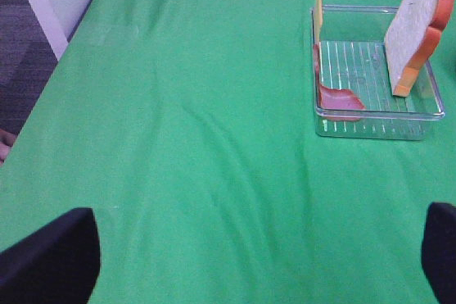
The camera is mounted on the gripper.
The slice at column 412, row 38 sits 40.2 cm from the gripper's fingertips.
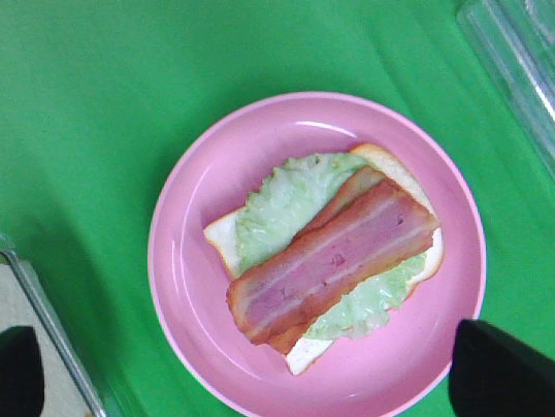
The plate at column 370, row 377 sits 23.8 cm from the gripper's fingertips.
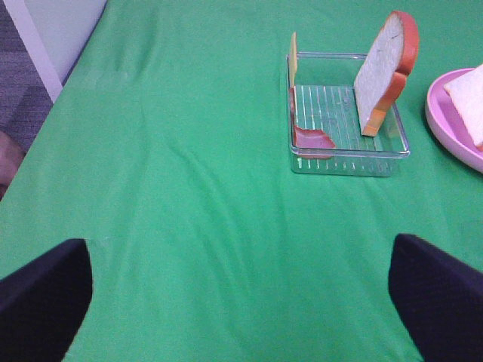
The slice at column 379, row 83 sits 40.2 cm from the gripper's fingertips.
